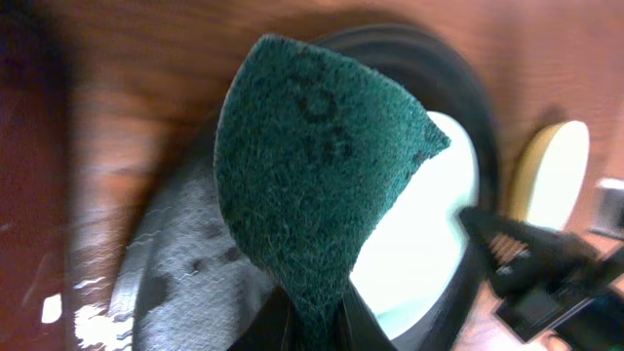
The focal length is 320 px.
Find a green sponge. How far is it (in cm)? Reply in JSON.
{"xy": [328, 136], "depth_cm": 7.7}
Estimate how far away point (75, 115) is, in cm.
12.9
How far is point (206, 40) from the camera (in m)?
0.15
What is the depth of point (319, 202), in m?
0.08
